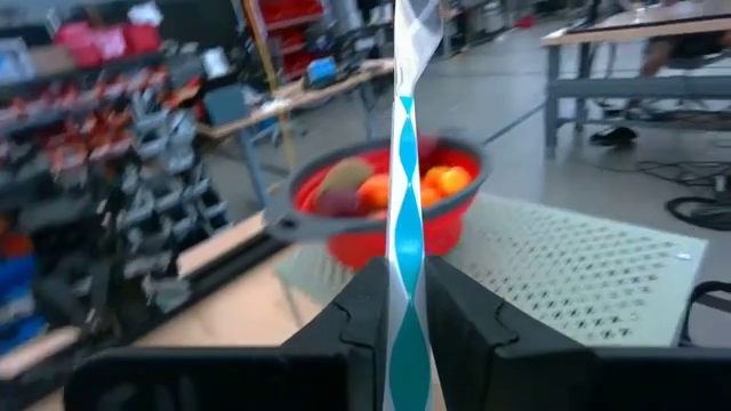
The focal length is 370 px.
Camera distance of pixel column 667, row 163? 2.41 m
Estimate how far pixel column 532, row 22 lies from pixel column 663, row 193 in the physical scene. 5.34 m
Ranking pixel column 532, row 22 and pixel column 436, row 115 by distance from the camera, which comes out farther? pixel column 532, row 22
What depth does the camera see pixel column 556, row 113 at? 2.68 m
Estimate the extra distance from the camera to pixel column 663, row 193 compared with pixel column 71, row 63. 0.39 m
